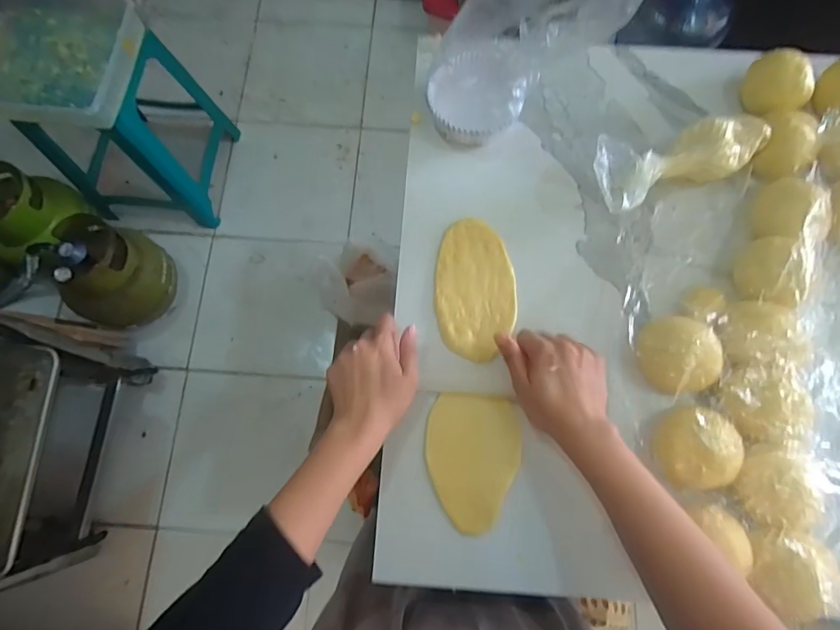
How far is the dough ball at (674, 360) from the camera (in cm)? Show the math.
Opposite edges: (635, 355), (723, 355)
Real span ≈ 8.2 cm
Apparent span = 723 − 635 = 88 px
Focal length ≈ 460 px
Depth = focal length × real span / apparent span = 460 × 8.2 / 88 = 42.9 cm
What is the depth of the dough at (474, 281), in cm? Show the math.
Opposite edges: (475, 218), (474, 362)
Real span ≈ 14.8 cm
Apparent span = √((475 − 474)² + (362 − 218)²) = 144 px
Depth = focal length × real span / apparent span = 460 × 14.8 / 144 = 47.3 cm
